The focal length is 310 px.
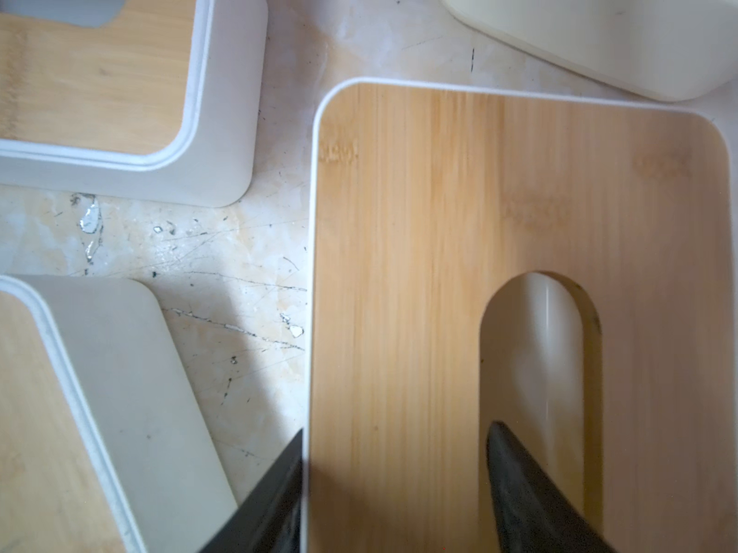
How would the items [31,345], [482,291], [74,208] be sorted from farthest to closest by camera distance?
[74,208] > [31,345] > [482,291]

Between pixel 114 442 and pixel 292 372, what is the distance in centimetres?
7.6

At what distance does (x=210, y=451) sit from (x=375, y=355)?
12.9cm

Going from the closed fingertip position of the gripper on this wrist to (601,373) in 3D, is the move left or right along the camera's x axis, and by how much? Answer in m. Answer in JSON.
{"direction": "right", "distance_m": 0.059}

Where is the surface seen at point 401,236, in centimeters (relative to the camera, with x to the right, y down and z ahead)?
(1.0, -1.1, 8.5)

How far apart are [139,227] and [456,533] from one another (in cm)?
19.7

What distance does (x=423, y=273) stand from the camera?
0.085 m

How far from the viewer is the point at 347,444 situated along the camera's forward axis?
0.268 ft

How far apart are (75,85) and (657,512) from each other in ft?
0.776

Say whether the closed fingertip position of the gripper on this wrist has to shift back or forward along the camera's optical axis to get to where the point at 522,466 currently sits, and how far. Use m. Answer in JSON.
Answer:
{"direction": "back", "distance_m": 0.021}

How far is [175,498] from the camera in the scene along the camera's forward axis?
0.132 metres

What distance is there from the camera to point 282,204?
0.595ft

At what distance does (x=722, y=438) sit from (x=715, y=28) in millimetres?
172

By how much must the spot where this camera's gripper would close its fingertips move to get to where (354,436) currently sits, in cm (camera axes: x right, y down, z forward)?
(-1.3, -1.0, -1.4)

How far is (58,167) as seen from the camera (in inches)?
5.17

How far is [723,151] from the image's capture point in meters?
0.089

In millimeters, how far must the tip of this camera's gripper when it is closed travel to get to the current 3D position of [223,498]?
114

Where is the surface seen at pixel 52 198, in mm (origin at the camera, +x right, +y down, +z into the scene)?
(-166, -39, 179)

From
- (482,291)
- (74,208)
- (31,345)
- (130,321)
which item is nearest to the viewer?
(482,291)

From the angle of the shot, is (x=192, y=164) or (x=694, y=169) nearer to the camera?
(x=694, y=169)

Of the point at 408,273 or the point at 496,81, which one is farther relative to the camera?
the point at 496,81

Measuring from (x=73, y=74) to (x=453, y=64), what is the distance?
18.1 centimetres

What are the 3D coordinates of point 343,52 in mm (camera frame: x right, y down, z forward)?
(-14, -124, 184)

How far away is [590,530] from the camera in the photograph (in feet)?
0.191

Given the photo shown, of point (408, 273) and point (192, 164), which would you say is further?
point (192, 164)

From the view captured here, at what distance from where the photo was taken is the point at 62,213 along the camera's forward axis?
17.9cm

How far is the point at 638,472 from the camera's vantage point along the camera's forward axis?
85mm
